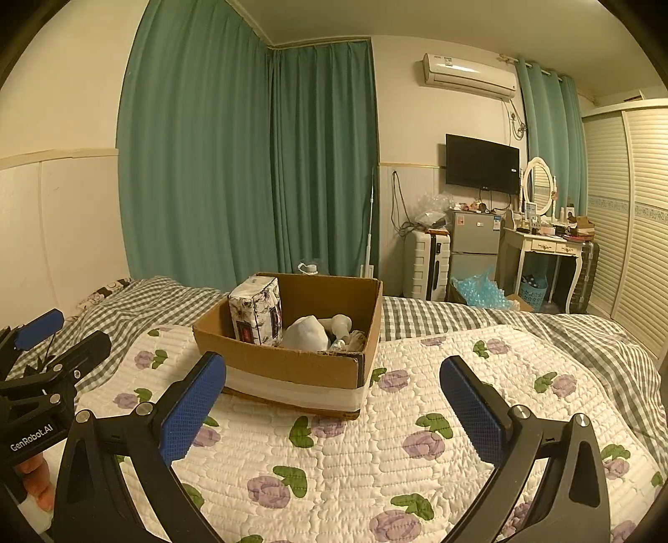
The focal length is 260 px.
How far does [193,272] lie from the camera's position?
1168mm

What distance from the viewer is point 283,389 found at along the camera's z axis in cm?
27.5

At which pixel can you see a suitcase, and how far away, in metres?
(426, 263), 1.726 metres

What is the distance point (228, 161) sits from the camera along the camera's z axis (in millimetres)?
1384

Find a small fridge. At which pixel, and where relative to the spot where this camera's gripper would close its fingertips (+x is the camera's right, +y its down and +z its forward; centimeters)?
(474, 247), offset (101.6, -27.9, 152.8)

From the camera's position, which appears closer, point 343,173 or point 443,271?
point 443,271

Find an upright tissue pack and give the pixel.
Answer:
(256, 311)

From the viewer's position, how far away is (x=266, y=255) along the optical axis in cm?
206.1

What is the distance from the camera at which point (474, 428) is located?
68 millimetres

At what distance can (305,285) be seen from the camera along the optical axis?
0.425 m

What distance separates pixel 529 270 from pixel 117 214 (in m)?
2.765

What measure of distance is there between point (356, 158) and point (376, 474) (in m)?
2.171

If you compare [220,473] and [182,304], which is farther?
[182,304]

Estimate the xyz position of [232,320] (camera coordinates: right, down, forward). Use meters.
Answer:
(-0.143, 0.057, 0.343)

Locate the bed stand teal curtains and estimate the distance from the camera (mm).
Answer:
(251, 167), 1681 mm

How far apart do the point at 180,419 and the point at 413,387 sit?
0.319m

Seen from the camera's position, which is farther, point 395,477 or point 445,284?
point 445,284

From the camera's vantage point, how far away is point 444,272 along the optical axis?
68.00 inches

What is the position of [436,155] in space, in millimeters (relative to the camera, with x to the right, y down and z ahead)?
(846, -1038, 1834)

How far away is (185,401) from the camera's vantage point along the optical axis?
0.069 metres

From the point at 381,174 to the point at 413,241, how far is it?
66.3 cm

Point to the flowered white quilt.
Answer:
(376, 451)

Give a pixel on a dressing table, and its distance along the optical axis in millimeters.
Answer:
(543, 251), 1511 millimeters
